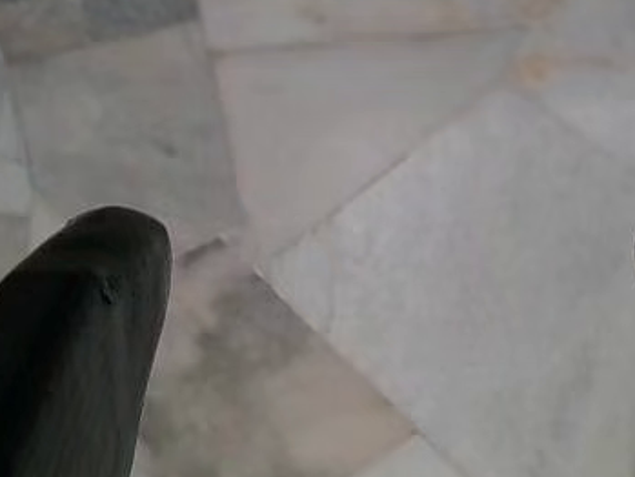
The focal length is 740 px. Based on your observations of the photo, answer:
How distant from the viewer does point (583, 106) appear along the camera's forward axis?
0.59 m

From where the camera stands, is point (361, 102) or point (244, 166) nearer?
point (361, 102)

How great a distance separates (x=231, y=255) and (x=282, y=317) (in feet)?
0.28

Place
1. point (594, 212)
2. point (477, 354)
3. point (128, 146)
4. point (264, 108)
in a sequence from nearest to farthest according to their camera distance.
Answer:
1. point (594, 212)
2. point (477, 354)
3. point (264, 108)
4. point (128, 146)

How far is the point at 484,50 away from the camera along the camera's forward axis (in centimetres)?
62.4

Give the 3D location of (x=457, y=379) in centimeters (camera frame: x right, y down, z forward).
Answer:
(13.0, 12.9, 68.0)

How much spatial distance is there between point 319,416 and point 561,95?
39.3 centimetres

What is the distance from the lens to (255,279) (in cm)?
77.2

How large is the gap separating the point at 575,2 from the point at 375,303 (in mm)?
325

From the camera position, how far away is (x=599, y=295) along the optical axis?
0.61 metres

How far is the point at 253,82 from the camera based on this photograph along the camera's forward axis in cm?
73.7

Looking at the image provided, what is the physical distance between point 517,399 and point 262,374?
267 millimetres

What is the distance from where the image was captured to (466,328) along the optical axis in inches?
26.35

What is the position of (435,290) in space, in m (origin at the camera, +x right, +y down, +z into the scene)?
(0.110, 0.048, 0.678)

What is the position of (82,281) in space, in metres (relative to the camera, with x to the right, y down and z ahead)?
(-0.024, 0.004, 0.076)

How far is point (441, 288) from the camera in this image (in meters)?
0.68

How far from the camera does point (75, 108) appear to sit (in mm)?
863

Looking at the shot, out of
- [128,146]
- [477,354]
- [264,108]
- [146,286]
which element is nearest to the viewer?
[146,286]

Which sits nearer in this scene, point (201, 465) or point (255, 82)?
point (255, 82)

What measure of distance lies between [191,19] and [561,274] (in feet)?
1.48

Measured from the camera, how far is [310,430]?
0.77 meters

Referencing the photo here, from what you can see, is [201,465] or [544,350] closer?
[544,350]

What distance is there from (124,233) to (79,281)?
0.57 inches
